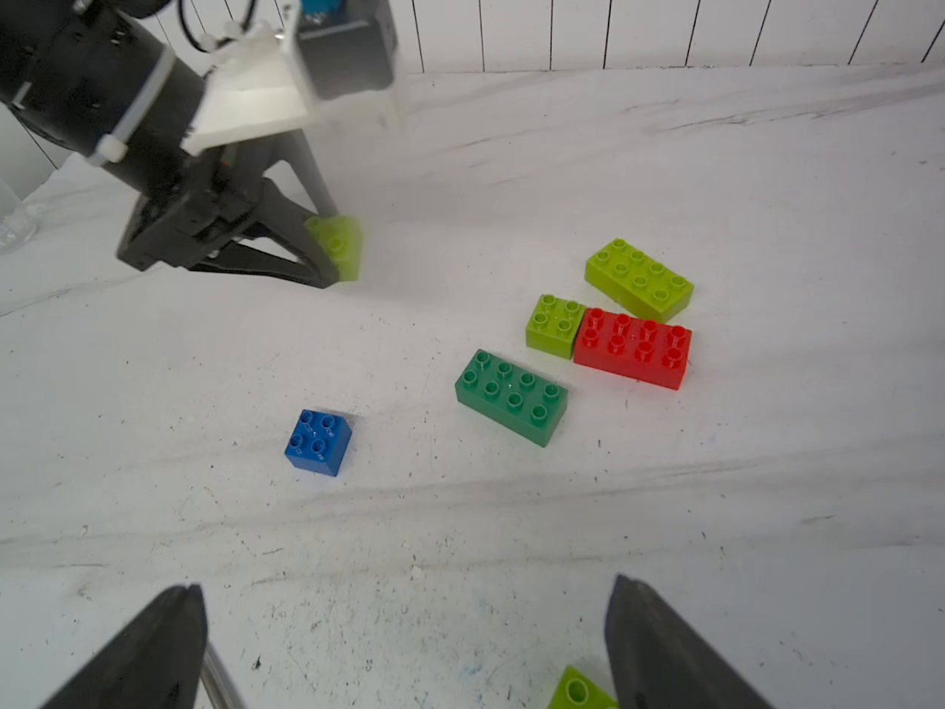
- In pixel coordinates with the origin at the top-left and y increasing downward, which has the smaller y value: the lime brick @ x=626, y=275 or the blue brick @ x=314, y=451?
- the lime brick
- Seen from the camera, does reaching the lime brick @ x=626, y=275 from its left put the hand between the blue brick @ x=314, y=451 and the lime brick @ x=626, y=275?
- yes
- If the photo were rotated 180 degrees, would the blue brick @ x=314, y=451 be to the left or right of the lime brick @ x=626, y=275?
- right
